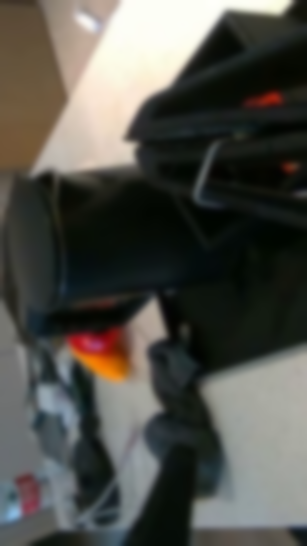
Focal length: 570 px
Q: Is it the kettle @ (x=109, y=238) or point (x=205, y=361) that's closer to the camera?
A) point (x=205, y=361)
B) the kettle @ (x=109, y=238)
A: B
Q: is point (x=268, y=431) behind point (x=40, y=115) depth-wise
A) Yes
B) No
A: B
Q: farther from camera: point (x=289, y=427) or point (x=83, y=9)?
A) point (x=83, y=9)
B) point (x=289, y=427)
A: A
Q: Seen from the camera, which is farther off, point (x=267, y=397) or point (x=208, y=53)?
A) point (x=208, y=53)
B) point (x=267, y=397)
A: B
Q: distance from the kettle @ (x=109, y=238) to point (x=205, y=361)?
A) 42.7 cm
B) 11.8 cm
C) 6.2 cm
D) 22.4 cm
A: D
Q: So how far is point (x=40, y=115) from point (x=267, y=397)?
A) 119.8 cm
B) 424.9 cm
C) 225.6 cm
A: C
